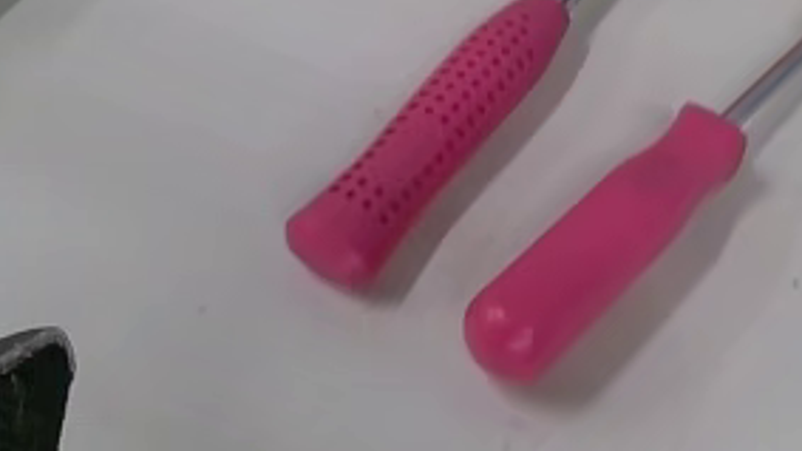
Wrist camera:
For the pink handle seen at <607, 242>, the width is 0.8 in.
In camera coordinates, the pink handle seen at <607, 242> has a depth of 9.3 in.
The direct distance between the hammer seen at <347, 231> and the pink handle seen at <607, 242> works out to 2.2 in.
